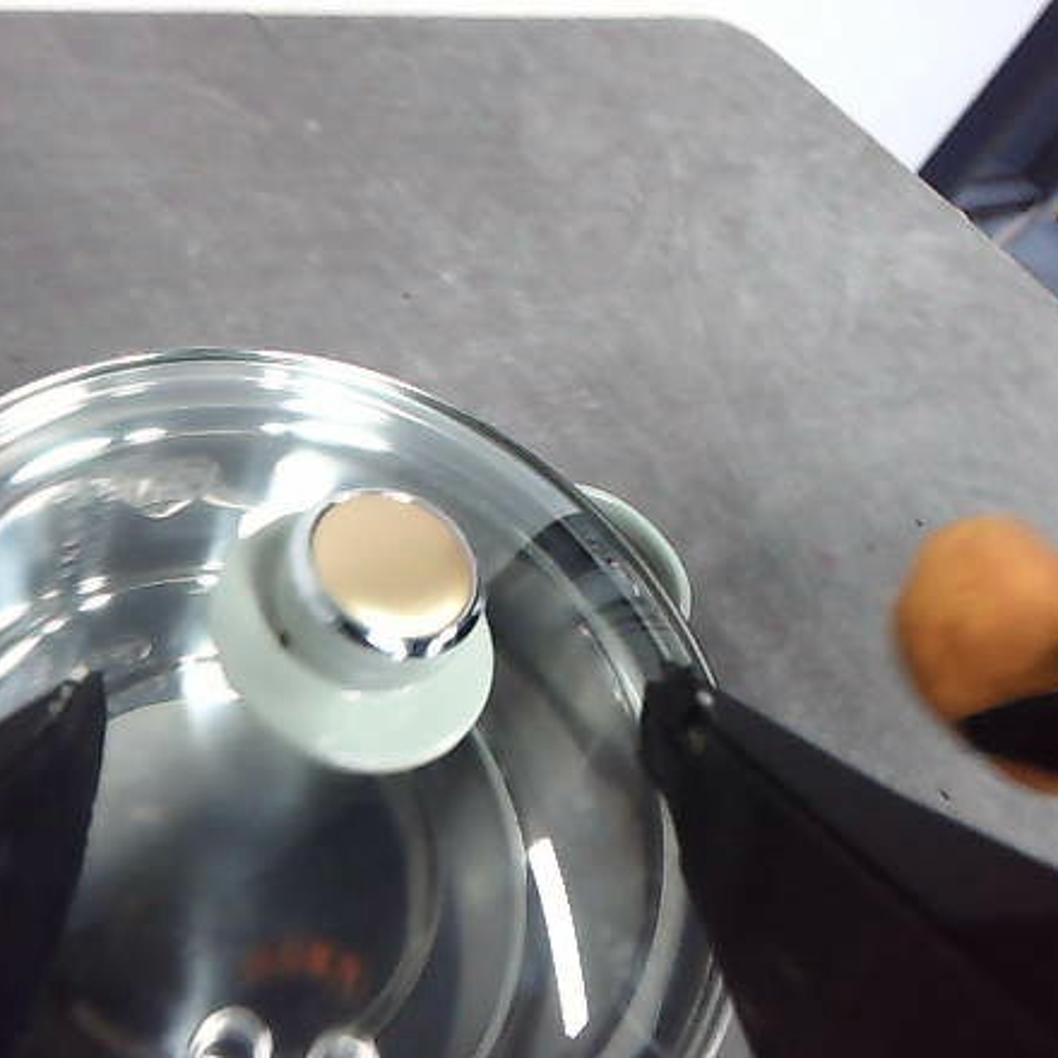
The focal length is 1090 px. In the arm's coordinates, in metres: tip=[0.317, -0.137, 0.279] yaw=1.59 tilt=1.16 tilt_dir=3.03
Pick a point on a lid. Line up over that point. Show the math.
Lid: pixel (378, 835)
Spot straight below the gripper: (212, 1021)
Error right in the picture ≈ 0.068 m
Error up in the picture ≈ 0.104 m
Picture right, in the arm's axes = (cos(yaw), sin(yaw)) = (cos(1.59), sin(1.59)) = (-0.019, 1.000)
Picture up, in the arm's axes = (-sin(yaw), cos(yaw)) = (-1.000, -0.019)
Move = error right × picture right + error up × picture up = 0.068 × (-0.019, 1.000) + 0.104 × (-1.000, -0.019) = (-0.105, 0.066) m
Target = tip + move = (0.317, -0.137) + (-0.105, 0.066) = (0.212, -0.071) m
Distance to move = √((-0.105)² + 0.066²) = 0.124 m
Lined up to begin with (within 0.02 m)? 0.124 ≥ 0.02, so no
